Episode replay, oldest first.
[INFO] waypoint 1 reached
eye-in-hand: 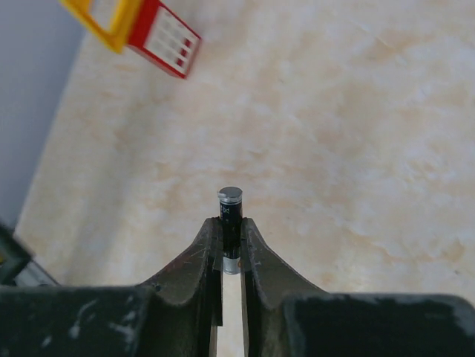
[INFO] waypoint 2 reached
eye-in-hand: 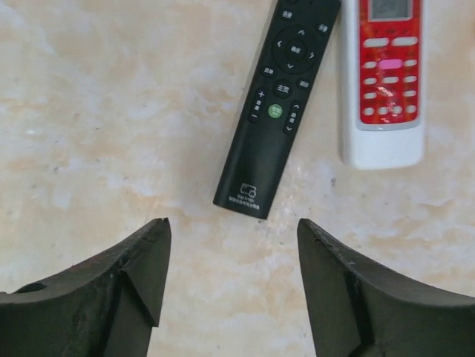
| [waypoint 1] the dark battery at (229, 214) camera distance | 0.135 m |
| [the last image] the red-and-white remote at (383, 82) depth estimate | 0.207 m |
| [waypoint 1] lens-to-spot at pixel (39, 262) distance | 0.570 m |
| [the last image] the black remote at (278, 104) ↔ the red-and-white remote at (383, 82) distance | 0.070 m |
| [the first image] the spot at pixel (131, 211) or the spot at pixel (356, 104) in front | The spot at pixel (356, 104) |
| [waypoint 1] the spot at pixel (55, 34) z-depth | 0.641 m |
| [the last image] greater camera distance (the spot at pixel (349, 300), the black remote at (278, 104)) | The black remote at (278, 104) |
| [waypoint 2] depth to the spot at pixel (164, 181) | 0.224 m |
